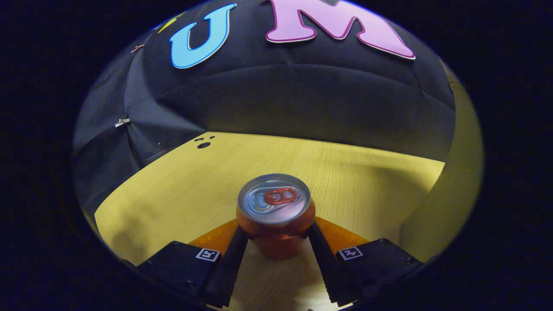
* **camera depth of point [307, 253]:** 6 in
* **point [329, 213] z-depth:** 8 in
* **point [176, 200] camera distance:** 9 in
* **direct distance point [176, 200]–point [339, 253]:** 13 in
